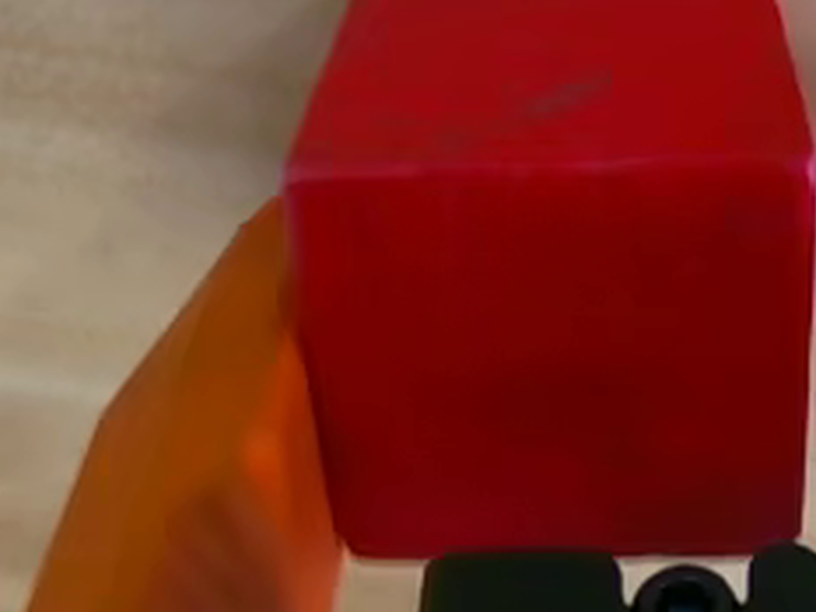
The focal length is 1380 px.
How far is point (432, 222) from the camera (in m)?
0.105
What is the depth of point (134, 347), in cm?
15.8
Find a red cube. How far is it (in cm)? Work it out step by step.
Pixel: (555, 159)
Opposite edges: (297, 265), (812, 254)
Span in pixels = √((812 - 297)² + (265 - 254)²) = 515 px
True span ≈ 4.0 cm
Depth = focal length × true span / span in pixels = 1380 × 4.0 / 515 = 10.7 cm
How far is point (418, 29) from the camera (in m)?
0.123
